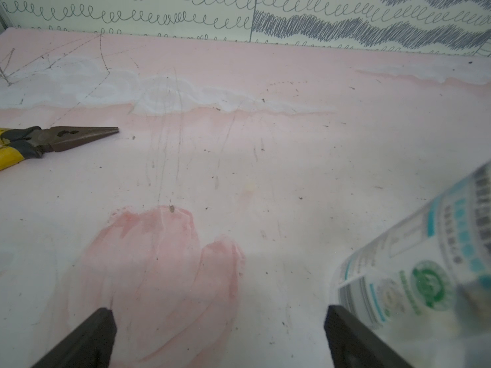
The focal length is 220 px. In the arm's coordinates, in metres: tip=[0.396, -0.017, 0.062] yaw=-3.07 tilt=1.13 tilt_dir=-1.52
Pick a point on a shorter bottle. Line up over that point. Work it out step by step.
Shorter bottle: pixel (456, 257)
Going straight down, the gripper lands at: (217, 335)
Offset right in the picture ≈ 0.076 m
Offset up in the picture ≈ 0.010 m
Picture right, in the arm's axes = (cos(yaw), sin(yaw)) = (cos(-3.07), sin(-3.07)) = (-0.997, -0.072)
Picture up, in the arm's axes = (-sin(yaw), cos(yaw)) = (0.072, -0.997)
Move = offset right × picture right + offset up × picture up = 0.076 × (-0.997, -0.072) + 0.010 × (0.072, -0.997) = (-0.075, -0.015) m
Target = tip + move = (0.396, -0.017) + (-0.075, -0.015) = (0.321, -0.032) m
Distance to move = √((-0.075)² + (-0.015)²) = 0.076 m
Lined up before the move (within 0.02 m)? 0.076 ≥ 0.02, so no
